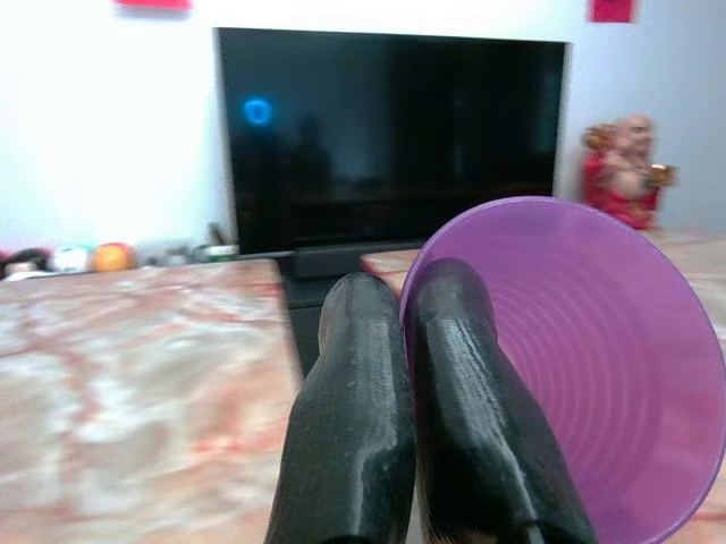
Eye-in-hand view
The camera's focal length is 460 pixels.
Q1. Estimate depth: the surface at (30, 338). In inches, please.
A1. 22.0

Q2. Next, the distance between the surface at (225, 483) and the surface at (644, 326). In inches, please.
A2. 11.7

Q3. From the surface at (207, 453), how far is the surface at (621, 337), in inches?
A3. 12.6

Q4. Compute the depth of the surface at (207, 453) in camera coordinates. In inches, please.
A4. 13.6

Q5. Guess how far the surface at (127, 486) is from the lens. In inches, please.
A5. 12.3

Q6. Taking 8.1 inches as the threshold, is the surface at (103, 405) beyond it from the camera? Write 1 for yes and 0 for no.
A6. 1

